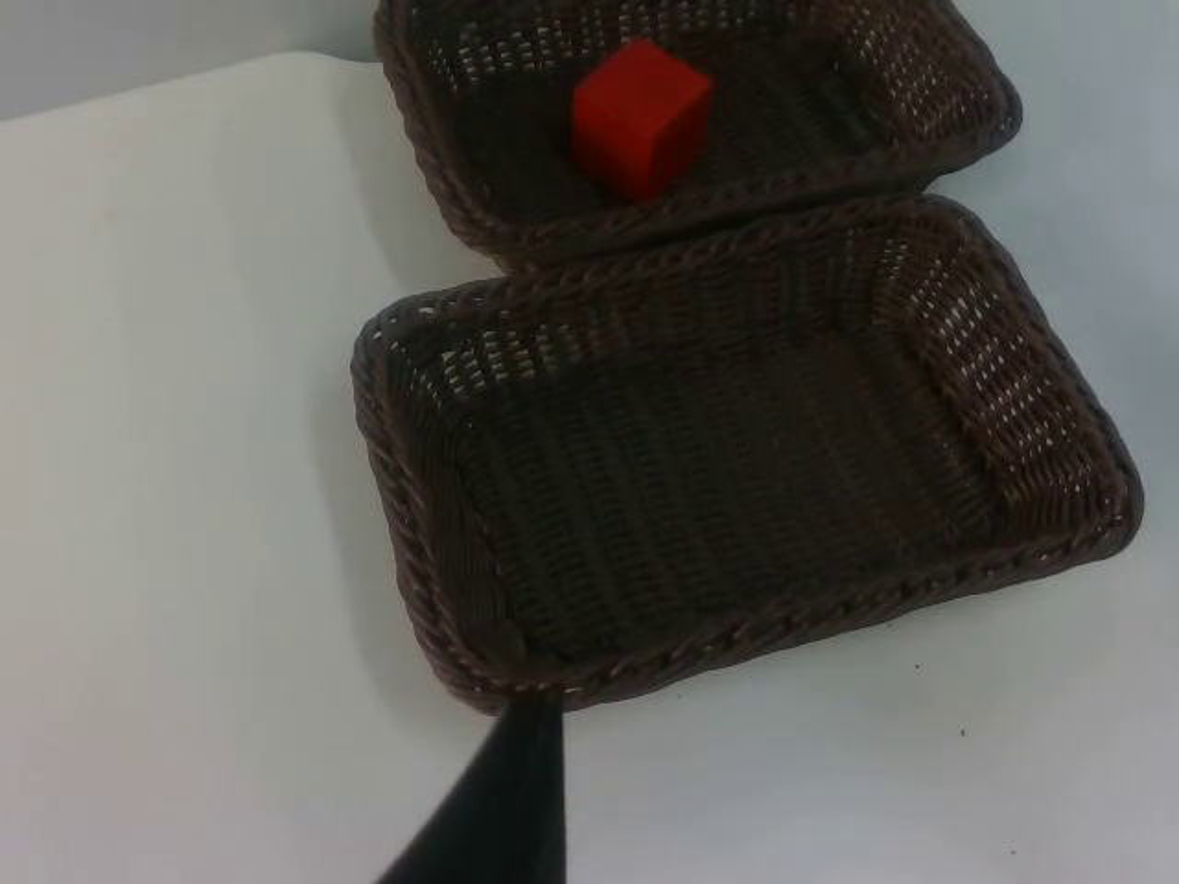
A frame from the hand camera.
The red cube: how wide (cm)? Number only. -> 7.0
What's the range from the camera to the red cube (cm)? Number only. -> 54.2
